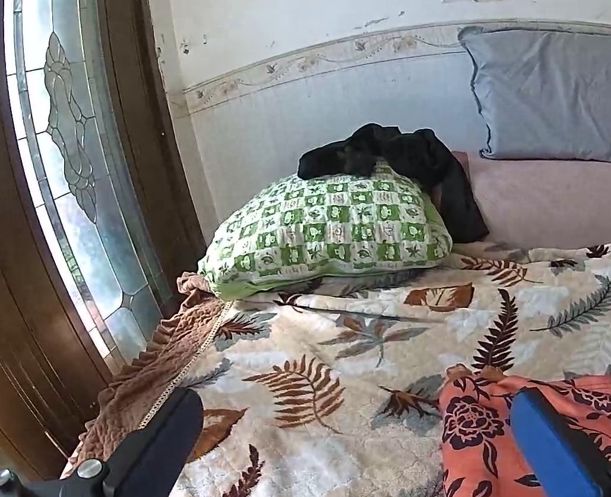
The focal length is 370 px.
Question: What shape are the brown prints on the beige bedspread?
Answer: Leaf-shaped

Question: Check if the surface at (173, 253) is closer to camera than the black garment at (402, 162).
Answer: no

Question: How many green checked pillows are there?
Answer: One

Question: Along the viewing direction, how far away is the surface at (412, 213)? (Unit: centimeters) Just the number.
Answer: 68.4

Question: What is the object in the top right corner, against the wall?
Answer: A grey pillow

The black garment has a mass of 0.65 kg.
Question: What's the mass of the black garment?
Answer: The black garment has a mass of 0.65 kg.

